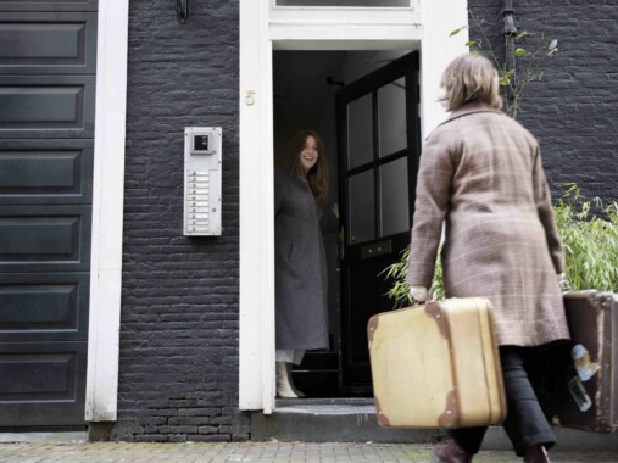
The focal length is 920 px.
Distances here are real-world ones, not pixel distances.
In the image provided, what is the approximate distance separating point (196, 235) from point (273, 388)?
1.21 m

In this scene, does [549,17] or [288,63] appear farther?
[288,63]

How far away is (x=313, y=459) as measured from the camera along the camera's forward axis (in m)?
5.45

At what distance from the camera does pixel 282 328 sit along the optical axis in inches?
283

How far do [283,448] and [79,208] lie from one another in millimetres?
2302

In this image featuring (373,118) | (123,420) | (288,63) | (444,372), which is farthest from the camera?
(288,63)

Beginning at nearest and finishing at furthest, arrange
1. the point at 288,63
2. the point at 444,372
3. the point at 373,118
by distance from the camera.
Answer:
the point at 444,372 → the point at 373,118 → the point at 288,63

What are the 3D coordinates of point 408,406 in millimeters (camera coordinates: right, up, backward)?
(377, -659, -3441)

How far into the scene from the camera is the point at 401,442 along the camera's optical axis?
627 centimetres

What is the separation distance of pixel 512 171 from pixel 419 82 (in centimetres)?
365

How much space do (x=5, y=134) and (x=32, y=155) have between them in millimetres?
252

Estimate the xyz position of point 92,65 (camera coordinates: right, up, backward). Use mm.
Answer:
(-1608, 1235, -6891)

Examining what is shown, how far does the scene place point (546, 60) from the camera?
22.5 ft

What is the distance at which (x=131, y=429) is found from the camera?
6403 mm

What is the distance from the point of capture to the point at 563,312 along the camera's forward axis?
11.5 feet

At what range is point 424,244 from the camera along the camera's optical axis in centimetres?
355

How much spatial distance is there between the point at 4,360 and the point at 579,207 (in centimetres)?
431

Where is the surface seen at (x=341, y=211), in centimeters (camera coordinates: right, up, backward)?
(29, 18, -814)

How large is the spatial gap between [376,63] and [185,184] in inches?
95.0

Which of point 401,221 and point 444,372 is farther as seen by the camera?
point 401,221

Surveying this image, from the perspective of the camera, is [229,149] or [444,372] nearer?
[444,372]

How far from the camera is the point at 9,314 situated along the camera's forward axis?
21.8 feet

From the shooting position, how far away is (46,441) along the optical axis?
6332mm
